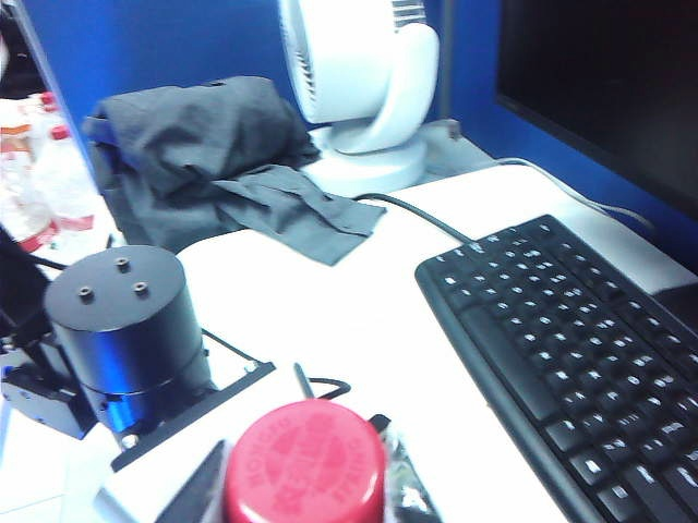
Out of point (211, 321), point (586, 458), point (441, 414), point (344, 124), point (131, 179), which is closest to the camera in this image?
point (586, 458)

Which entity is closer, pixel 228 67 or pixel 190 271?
pixel 190 271

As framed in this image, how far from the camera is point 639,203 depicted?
0.505 meters

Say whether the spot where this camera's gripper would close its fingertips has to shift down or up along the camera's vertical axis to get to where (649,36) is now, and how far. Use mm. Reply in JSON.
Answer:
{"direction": "up", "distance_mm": 168}

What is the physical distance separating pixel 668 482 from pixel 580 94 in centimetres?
25.7

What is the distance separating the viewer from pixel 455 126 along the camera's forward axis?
79.7cm

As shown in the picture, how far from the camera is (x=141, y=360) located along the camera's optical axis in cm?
20.3

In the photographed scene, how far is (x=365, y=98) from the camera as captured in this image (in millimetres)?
606

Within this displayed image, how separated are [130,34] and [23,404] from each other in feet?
1.729

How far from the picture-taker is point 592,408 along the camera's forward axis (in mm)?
319

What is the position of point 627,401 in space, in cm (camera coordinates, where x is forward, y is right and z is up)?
(31.7, 17.3, -9.0)

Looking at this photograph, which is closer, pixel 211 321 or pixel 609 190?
pixel 211 321

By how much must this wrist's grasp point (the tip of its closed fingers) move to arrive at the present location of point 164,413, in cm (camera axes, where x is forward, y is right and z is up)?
(12.8, -7.7, -3.2)

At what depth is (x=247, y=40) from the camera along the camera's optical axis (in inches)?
26.98

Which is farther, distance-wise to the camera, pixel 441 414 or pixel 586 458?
pixel 441 414

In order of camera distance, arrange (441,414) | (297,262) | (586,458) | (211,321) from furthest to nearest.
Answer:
(297,262)
(211,321)
(441,414)
(586,458)

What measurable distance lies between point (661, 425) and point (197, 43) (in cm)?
66.5

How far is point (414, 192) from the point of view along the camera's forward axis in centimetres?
57.6

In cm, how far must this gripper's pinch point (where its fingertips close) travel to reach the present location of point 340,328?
32.6

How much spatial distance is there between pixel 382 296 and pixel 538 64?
229mm

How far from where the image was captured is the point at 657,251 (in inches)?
18.28

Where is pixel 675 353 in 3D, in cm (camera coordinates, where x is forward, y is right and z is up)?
(33.4, 21.5, -6.3)

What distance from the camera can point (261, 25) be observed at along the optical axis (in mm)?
681

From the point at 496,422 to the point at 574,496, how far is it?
0.066 m

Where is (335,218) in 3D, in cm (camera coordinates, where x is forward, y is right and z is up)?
(53.1, -2.1, 4.5)

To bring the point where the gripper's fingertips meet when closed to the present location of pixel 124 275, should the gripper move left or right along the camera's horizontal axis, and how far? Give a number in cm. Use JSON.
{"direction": "left", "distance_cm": 9.0}

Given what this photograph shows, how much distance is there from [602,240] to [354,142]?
327 mm
